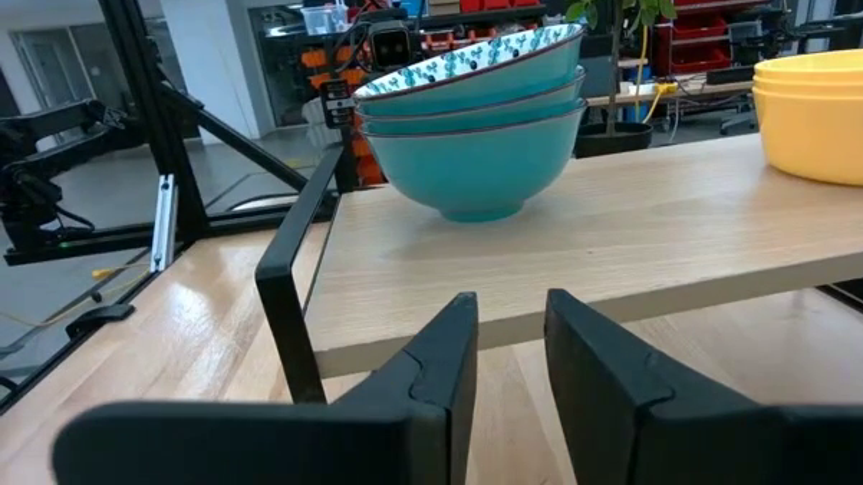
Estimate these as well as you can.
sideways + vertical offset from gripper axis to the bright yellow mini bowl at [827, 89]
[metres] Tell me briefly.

It's 0.170 meters right and 0.042 meters up.

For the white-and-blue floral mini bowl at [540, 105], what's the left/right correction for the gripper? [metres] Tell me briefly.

Roughly 0.025 meters right.

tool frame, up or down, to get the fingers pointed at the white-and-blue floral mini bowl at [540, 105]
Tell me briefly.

You'd move up.

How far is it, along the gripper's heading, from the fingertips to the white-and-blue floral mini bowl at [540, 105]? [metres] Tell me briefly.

0.118 meters along the approach axis.

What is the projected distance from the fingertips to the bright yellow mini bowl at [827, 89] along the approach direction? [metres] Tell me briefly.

Looks like 0.141 meters.

